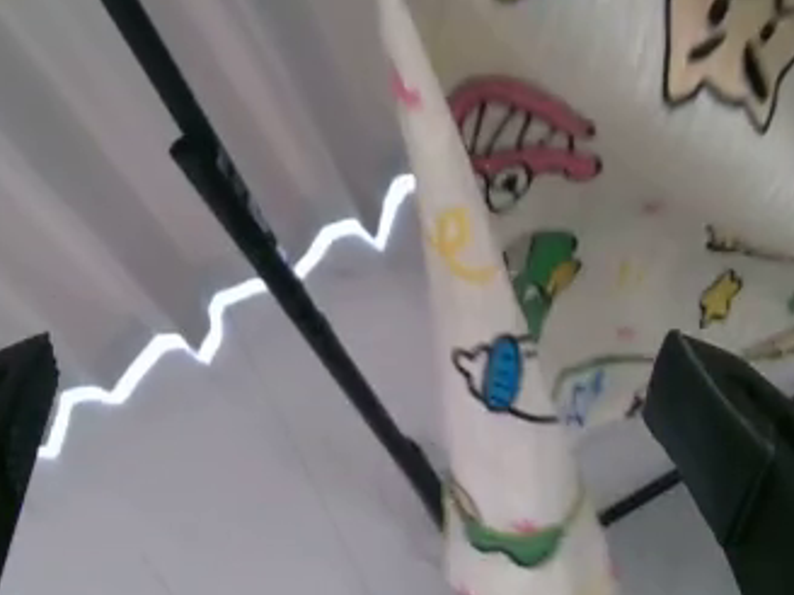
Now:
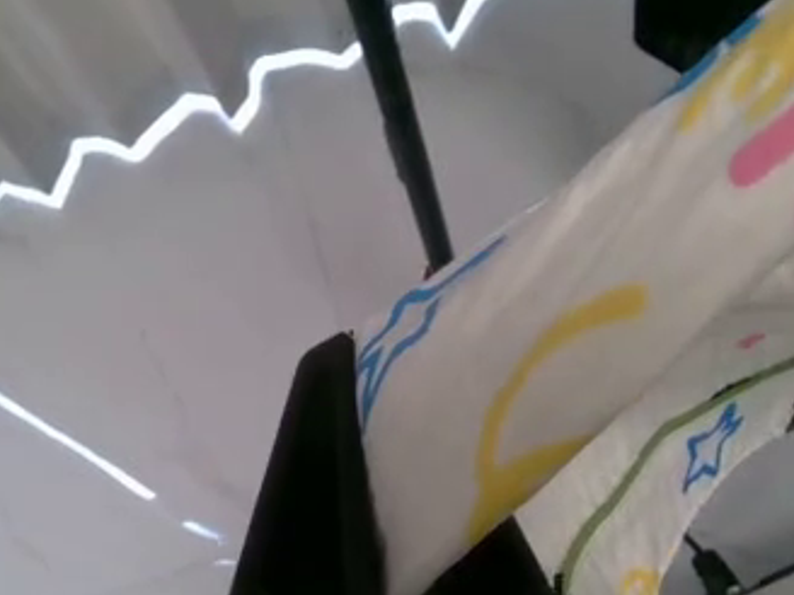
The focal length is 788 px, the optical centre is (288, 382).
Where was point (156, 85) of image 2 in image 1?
[127, 334]
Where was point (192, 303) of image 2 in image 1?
[189, 522]
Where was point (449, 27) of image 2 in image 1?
[373, 234]
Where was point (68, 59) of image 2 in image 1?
[47, 328]
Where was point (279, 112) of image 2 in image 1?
[244, 342]
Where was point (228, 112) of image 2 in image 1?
[194, 346]
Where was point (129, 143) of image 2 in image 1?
[110, 388]
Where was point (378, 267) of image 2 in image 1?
[354, 452]
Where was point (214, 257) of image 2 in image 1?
[203, 475]
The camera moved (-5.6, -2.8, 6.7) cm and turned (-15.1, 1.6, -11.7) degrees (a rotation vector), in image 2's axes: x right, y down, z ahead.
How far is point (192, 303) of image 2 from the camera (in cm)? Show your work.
Match in image 1: (189, 522)
Lens distortion: small
With the camera's turn undone = (189, 522) rotated by (15.1, -1.6, 11.7) degrees = (162, 289)
Parallax in x = 162 - 192 = -30 px
Pixels from centre = 162 - 288 = -126 px
Depth = (focal length · move right - pixels from centre · move ahead) / parallax = (788 · (-5.6) - (-126) · 6.7) / (-30) = (-4412.8 - (-844.2)) / (-30) = -3568.6 / (-30) = 119.0 cm
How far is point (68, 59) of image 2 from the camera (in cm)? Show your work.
Match in image 1: (47, 328)
Lens distortion: small
With the camera's turn undone = (47, 328) rotated by (15.1, -1.6, 11.7) degrees = (46, 55)
Parallax in x = 46 - 68 = -22 px
Pixels from centre = 46 - 288 = -242 px
Depth = (focal length · move right - pixels from centre · move ahead) / parallax = (788 · (-5.6) - (-242) · 6.7) / (-22) = (-4412.8 - (-1621.4)) / (-22) = -2791.4 / (-22) = 126.9 cm
